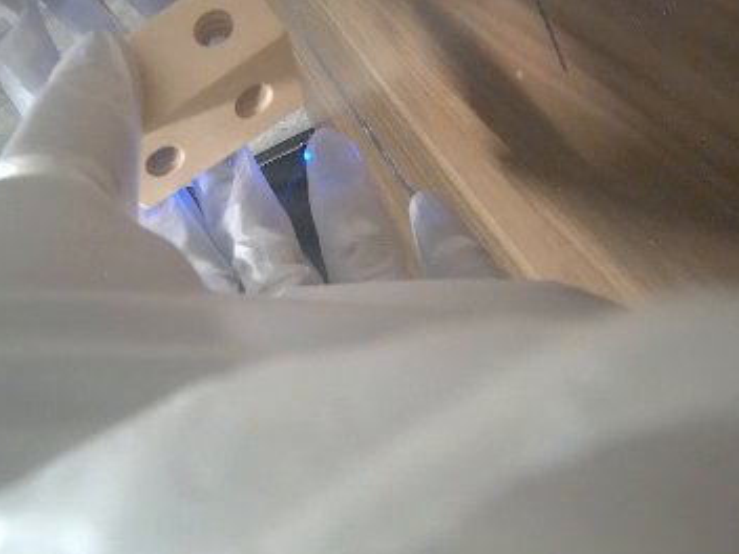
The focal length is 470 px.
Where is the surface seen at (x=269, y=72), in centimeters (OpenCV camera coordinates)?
(-2.6, -4.9, 11.7)

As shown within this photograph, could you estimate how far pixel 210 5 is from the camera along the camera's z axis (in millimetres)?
112

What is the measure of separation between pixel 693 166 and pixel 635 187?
0.023 meters

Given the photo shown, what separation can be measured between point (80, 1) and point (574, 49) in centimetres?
16.6

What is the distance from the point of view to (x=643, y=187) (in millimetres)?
148

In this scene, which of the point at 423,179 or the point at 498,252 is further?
the point at 423,179

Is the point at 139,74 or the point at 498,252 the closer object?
the point at 139,74

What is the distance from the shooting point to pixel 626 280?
176 millimetres

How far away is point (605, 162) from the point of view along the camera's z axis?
0.157m

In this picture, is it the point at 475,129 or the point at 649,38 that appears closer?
the point at 649,38

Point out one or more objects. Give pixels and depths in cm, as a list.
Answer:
- wooden block [215,80]: 10.8 cm

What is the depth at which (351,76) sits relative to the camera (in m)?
0.398

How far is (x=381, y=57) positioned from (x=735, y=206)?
229 millimetres

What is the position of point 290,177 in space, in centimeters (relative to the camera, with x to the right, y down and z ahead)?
(-13.9, -15.8, 78.7)

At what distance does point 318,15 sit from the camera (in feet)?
1.349

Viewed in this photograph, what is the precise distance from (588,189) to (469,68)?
0.239 feet

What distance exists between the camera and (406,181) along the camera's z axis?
0.383m

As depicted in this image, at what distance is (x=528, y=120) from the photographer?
0.185 meters
